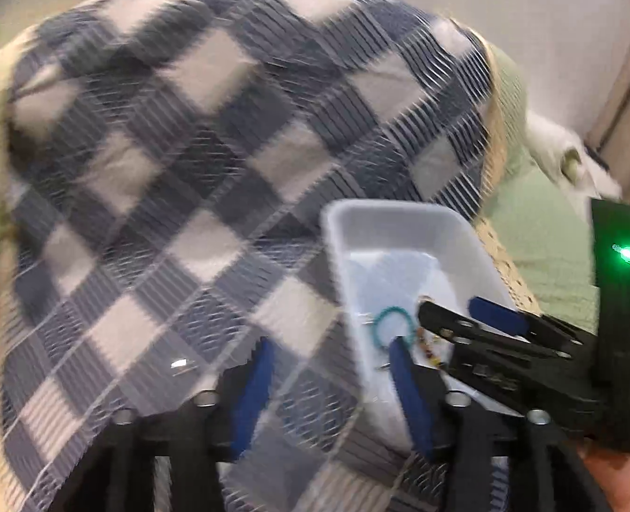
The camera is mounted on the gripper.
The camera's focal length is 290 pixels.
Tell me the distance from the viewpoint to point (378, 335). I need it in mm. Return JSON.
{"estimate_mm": 313}
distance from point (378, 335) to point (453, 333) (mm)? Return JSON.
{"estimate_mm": 170}
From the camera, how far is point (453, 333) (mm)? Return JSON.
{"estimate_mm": 150}
